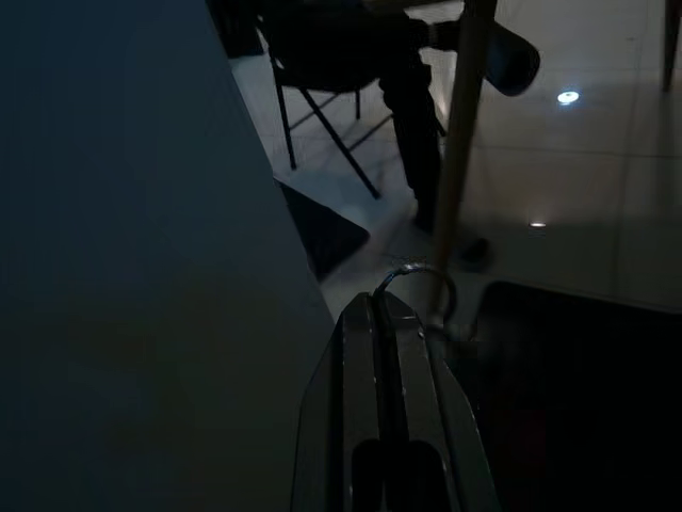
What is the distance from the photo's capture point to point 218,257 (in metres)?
0.261

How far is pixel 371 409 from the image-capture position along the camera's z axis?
0.073 meters

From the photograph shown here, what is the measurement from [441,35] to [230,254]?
85.2 centimetres

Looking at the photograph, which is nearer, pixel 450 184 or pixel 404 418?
pixel 404 418

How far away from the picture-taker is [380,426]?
0.236 feet

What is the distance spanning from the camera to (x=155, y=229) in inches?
8.51

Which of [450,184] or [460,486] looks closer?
[460,486]

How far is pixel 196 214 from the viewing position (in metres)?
0.238

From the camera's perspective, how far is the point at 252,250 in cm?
28.9

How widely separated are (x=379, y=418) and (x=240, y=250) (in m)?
0.219

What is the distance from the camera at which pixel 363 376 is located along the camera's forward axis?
0.079 m

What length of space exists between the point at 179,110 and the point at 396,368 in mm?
186

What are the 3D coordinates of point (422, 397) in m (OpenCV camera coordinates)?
(0.014, 0.024, 0.075)

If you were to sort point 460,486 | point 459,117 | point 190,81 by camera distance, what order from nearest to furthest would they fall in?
point 460,486
point 190,81
point 459,117

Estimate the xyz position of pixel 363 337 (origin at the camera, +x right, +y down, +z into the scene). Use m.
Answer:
(0.004, 0.016, 0.088)

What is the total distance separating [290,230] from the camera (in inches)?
12.87

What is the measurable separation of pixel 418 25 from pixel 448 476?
0.985 metres

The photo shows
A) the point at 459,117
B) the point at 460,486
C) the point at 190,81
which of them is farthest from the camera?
the point at 459,117

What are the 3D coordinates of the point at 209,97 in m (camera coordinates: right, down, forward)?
(-0.071, -0.086, 0.228)

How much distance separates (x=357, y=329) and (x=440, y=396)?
23mm

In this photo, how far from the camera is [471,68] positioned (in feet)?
2.156

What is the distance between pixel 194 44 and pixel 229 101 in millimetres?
36
